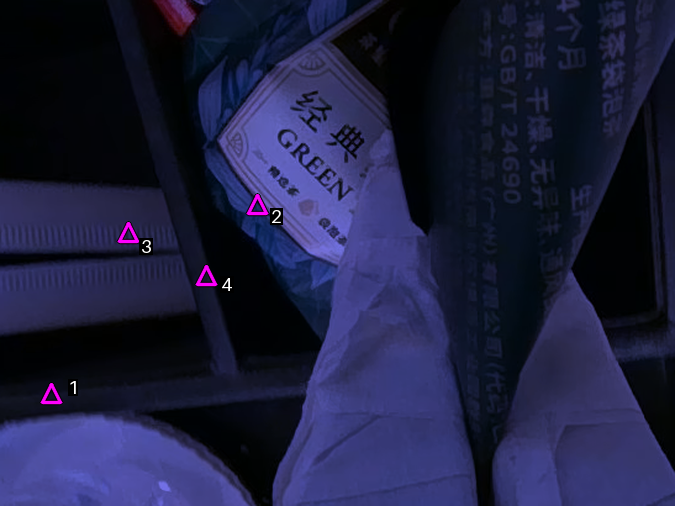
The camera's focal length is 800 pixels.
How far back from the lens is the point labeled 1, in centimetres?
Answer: 15.9
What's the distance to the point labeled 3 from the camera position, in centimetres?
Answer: 17.5
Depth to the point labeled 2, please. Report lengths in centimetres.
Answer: 13.2
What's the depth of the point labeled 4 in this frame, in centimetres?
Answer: 13.7
